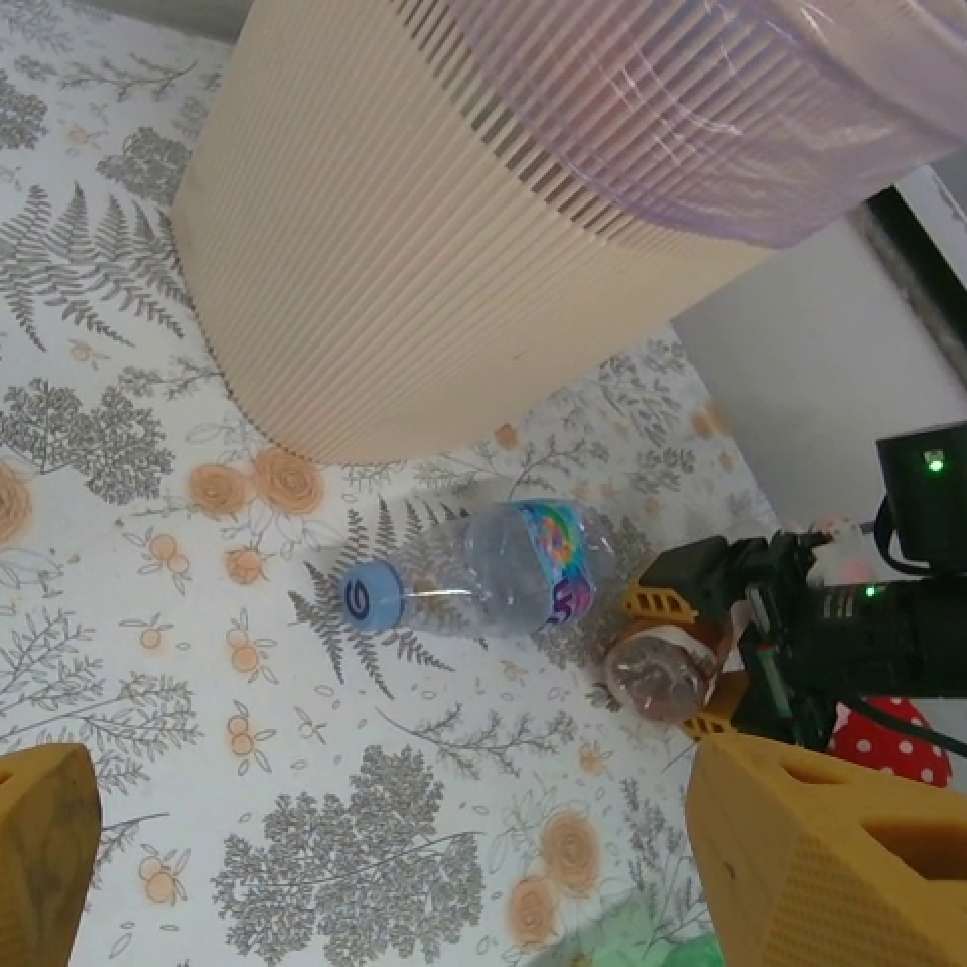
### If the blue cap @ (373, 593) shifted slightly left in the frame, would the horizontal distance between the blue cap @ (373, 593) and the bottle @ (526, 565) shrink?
no

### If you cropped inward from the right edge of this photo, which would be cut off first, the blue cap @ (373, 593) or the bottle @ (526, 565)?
the bottle

